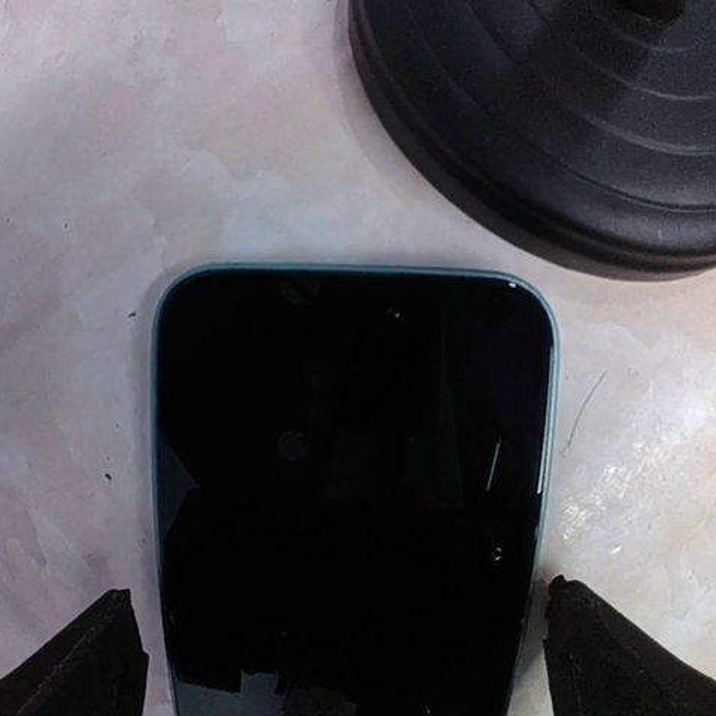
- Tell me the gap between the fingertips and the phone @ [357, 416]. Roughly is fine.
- 0.04 meters
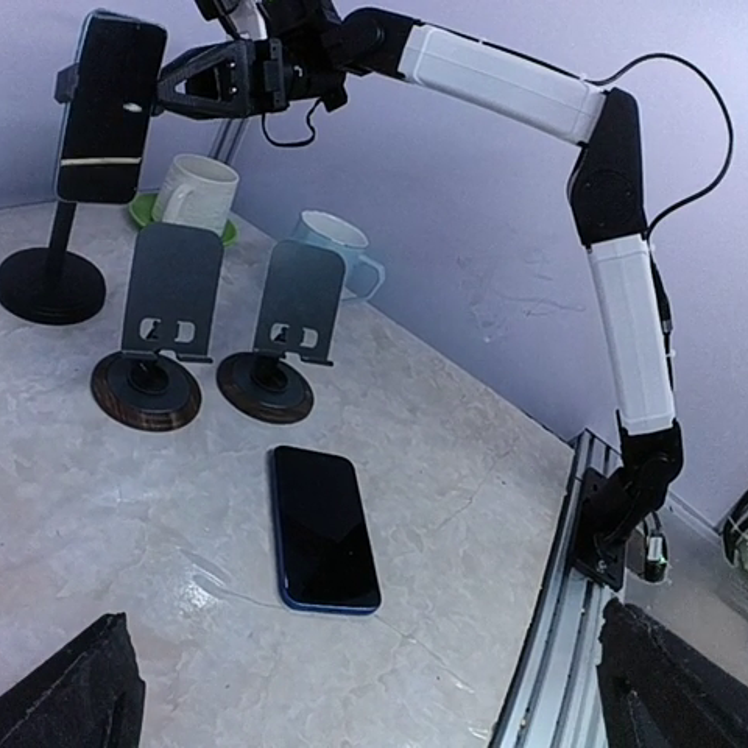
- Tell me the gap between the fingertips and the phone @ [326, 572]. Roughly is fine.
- 0.28 meters
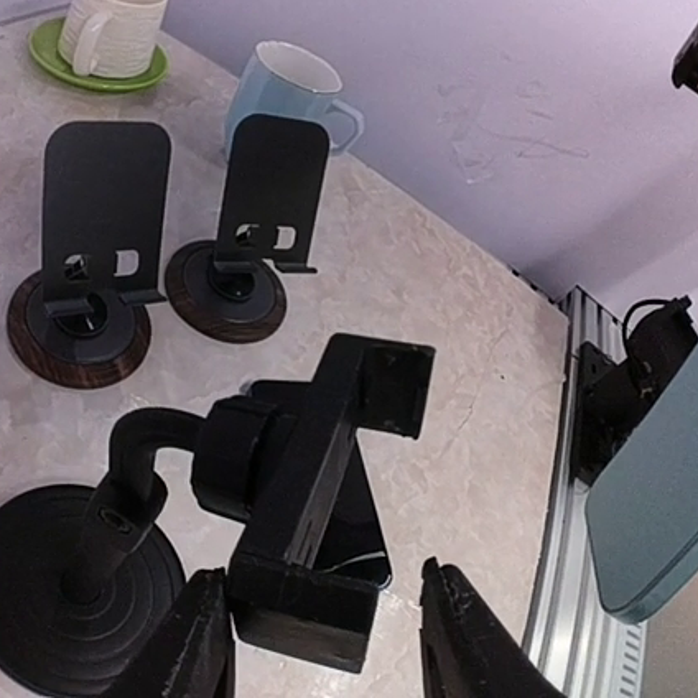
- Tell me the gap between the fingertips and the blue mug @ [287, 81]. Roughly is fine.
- 0.42 meters
